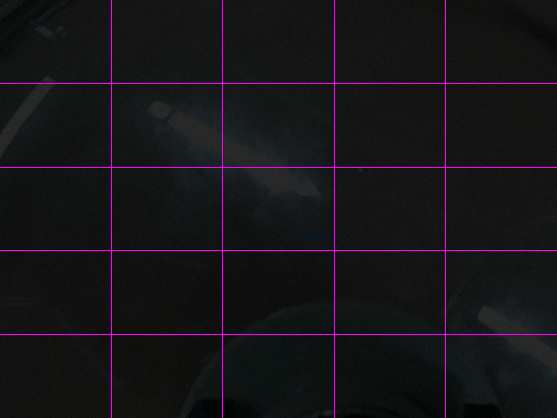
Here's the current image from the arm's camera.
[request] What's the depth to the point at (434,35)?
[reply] roughly 8.1 inches
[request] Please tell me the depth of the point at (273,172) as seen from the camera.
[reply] roughly 8.5 inches
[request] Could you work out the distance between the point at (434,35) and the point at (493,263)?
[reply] roughly 2.6 inches
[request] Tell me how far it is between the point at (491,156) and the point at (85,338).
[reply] roughly 4.9 inches
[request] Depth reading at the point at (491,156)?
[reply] roughly 8.3 inches
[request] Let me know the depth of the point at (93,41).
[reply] roughly 8.5 inches
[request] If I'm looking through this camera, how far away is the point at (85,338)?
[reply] roughly 9.2 inches
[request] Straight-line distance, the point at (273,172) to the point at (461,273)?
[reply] roughly 2.3 inches
